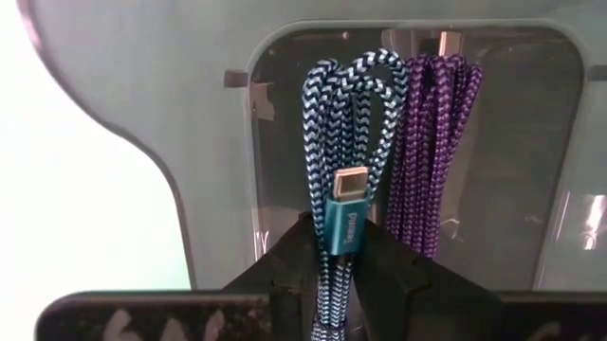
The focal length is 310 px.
- How far into the scene is the point at (513, 218), counting from the camera? Measure in centimetres. Answer in a sentence.
- Looking through the camera, the point at (513, 218) is about 12.5 centimetres away.
- What is the depth value of the metal connector seen at (348, 185)? Measure in centimetres. Answer in a sentence.
- Seen from the camera, the metal connector seen at (348, 185) lies at a depth of 8.3 centimetres.
- Work out how far the point at (285, 25) is from the camera's viewpoint. Measure in centimetres. Answer in a sentence.
- The range from the camera to the point at (285, 25) is 10.0 centimetres.
- what is distance of the point at (458, 224) to the camera
Measure in centimetres. Answer in a sentence.
- The camera is separated from the point at (458, 224) by 12.5 centimetres.
- From where the camera is, is the point at (166, 158) the more distant one compared to the point at (332, 239)? (Y/N)
- Y
- i need the depth for the point at (397, 132)
Measure in centimetres. Answer in a sentence.
- In this image, the depth of the point at (397, 132) is roughly 9.6 centimetres.
